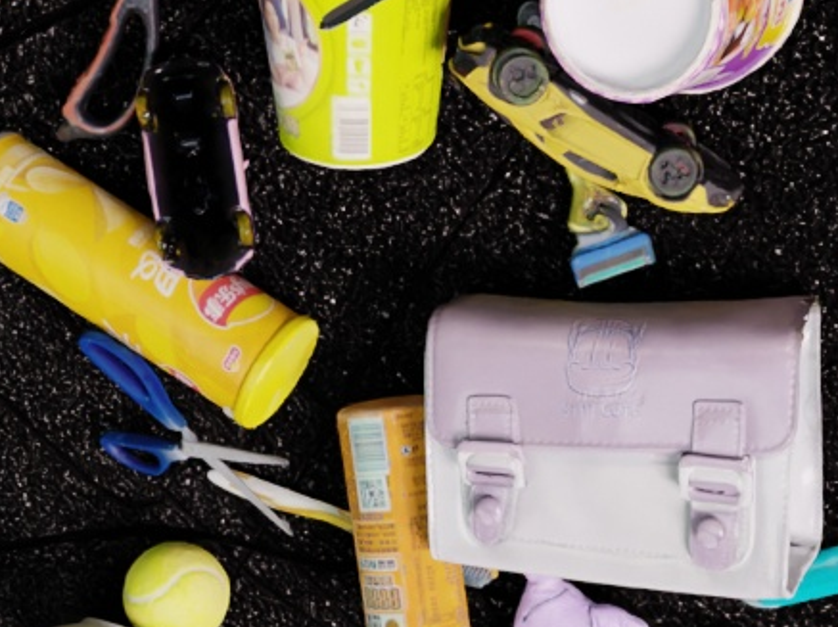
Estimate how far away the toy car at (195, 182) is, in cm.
95.9
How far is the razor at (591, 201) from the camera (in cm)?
88.6
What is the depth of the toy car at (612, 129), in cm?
83.8
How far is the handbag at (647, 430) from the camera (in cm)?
90.5
